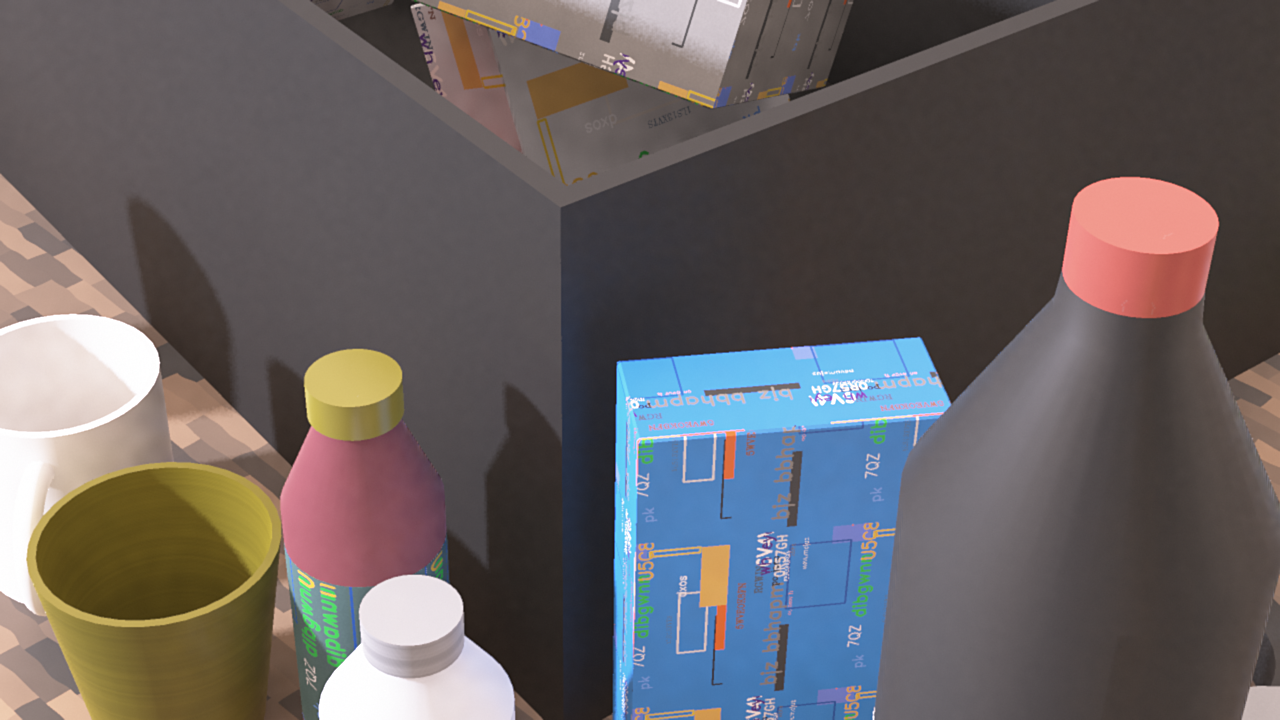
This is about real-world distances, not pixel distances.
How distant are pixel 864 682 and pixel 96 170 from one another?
1.441ft

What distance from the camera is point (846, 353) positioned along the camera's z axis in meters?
0.638

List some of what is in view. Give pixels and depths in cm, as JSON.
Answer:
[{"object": "cup", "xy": [161, 571], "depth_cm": 74.6}]

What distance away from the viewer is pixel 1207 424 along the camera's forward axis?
45.0 centimetres

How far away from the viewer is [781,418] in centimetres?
61.2

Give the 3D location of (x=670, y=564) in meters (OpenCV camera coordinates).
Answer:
(0.009, 0.061, 0.632)

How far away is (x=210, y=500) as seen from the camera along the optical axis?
0.732m

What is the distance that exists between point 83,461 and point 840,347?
0.934 ft

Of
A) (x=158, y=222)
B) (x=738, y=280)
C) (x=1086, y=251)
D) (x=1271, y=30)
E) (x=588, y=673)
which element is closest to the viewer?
(x=1086, y=251)

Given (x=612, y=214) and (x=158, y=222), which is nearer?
(x=612, y=214)

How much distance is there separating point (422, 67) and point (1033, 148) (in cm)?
47.1

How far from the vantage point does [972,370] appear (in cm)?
78.7

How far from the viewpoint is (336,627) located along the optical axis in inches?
26.62

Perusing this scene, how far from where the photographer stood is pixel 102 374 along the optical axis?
0.813 meters

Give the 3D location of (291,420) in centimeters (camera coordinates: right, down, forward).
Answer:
(-13.9, 2.4, 84.1)

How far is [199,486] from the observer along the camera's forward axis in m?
0.730

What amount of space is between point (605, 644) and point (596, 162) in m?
0.318

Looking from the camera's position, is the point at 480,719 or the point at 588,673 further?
the point at 588,673
